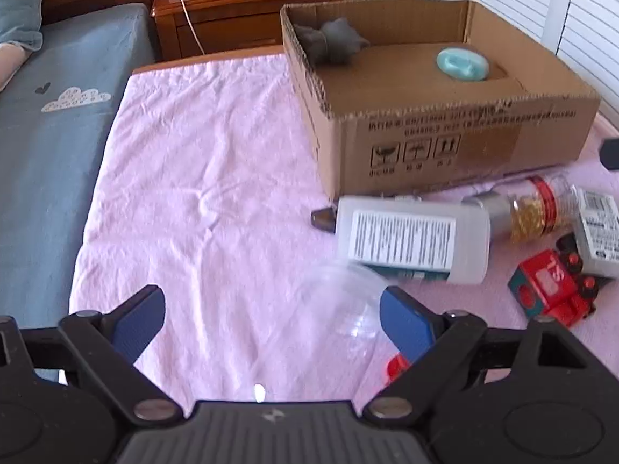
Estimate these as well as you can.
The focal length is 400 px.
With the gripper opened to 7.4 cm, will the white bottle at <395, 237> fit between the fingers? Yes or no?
yes
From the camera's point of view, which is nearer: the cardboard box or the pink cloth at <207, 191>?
the cardboard box
